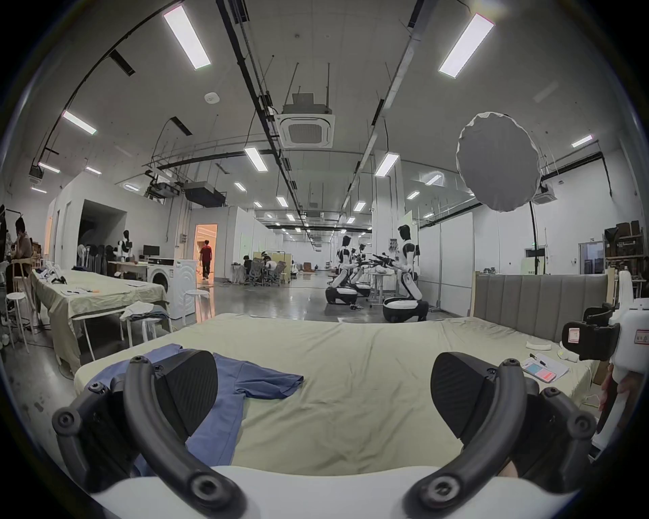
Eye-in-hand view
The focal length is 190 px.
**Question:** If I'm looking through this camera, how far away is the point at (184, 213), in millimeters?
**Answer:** ~6470 mm

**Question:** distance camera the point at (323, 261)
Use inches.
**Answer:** ~336.9 in

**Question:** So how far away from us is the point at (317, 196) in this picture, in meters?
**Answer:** ~9.159 m

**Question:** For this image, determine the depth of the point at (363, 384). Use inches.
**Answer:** ~20.4 in

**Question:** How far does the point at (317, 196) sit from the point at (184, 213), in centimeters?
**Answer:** ~623.7 cm

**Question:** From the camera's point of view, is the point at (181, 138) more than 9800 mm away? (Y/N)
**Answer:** N

